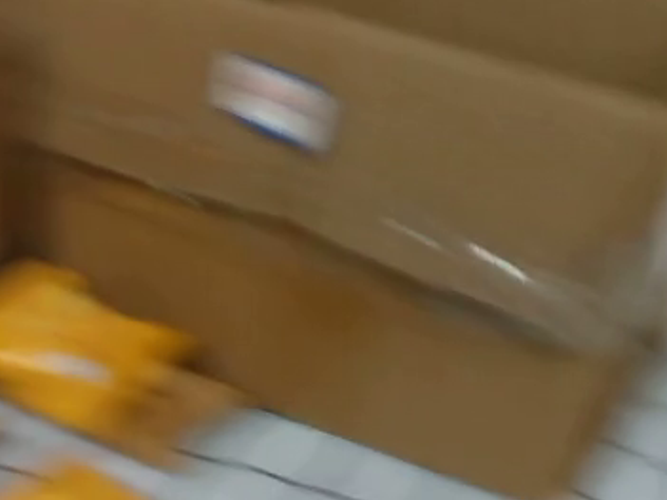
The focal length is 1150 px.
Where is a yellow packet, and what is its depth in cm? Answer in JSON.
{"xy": [57, 352], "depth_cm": 46.2}
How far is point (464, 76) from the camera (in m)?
0.377
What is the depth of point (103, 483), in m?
0.428
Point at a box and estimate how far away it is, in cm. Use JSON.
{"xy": [413, 137], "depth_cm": 39.6}
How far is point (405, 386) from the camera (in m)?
0.467
